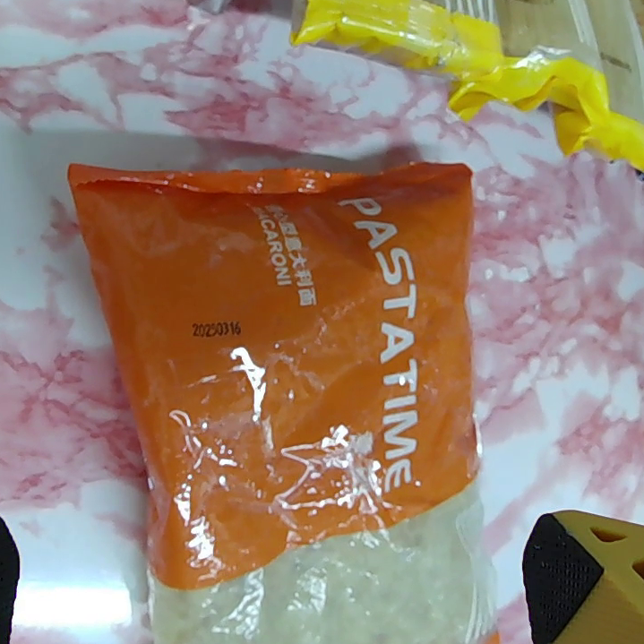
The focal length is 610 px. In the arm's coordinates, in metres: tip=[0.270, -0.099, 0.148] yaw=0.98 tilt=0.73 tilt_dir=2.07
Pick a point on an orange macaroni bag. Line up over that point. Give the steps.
Orange macaroni bag: at (286, 313)
Going straight down, the gripper lands at: (92, 433)
Offset right in the image ≈ 0.055 m
Offset up in the image ≈ 0.045 m
Image right, in the arm's axes = (cos(yaw), sin(yaw)) = (cos(0.98), sin(0.98)) = (0.557, 0.830)
Image up, in the arm's axes = (-sin(yaw), cos(yaw)) = (-0.830, 0.557)
Move = offset right × image right + offset up × image up = 0.055 × (0.557, 0.830) + 0.045 × (-0.830, 0.557) = (-0.007, 0.071) m
Goal = tip + move = (0.270, -0.099) + (-0.007, 0.071) = (0.263, -0.028) m
Distance to move = √((-0.007)² + 0.071²) = 0.071 m
Lined up to begin with (within 0.02 m)? 0.071 ≥ 0.02, so no
